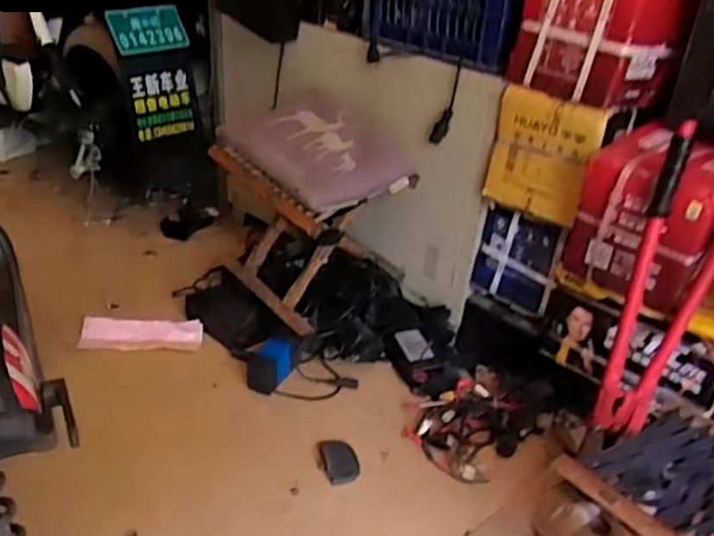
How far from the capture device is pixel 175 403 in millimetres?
1223

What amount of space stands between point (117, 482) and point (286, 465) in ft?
0.897

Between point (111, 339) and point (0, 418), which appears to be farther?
point (111, 339)

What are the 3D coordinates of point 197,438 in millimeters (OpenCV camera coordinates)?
(-277, 296, 1165)

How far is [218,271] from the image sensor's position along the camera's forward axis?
160.5cm

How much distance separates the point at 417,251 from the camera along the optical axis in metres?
1.459

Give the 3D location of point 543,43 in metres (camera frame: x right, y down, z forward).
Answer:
(0.296, -0.350, 1.152)

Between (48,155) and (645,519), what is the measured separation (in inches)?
82.28

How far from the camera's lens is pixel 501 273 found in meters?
1.338

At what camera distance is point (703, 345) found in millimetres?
1052

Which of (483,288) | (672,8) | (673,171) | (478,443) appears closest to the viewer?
(673,171)

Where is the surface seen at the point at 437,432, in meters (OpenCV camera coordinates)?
(0.146, 0.297, 1.214)

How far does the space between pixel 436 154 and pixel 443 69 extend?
151 millimetres

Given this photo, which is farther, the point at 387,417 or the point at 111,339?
the point at 111,339

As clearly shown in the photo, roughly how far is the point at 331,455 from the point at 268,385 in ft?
0.729

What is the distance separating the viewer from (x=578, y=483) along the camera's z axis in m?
0.763

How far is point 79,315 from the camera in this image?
1.509 meters

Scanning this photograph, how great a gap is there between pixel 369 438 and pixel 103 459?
44.8 centimetres

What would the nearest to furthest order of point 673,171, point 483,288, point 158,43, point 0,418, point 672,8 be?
point 0,418 < point 673,171 < point 672,8 < point 483,288 < point 158,43

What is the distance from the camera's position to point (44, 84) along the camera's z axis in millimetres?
1962

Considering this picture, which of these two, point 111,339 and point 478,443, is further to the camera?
point 111,339

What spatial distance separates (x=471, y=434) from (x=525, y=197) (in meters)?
0.427

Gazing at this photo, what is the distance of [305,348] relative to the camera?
139.6cm
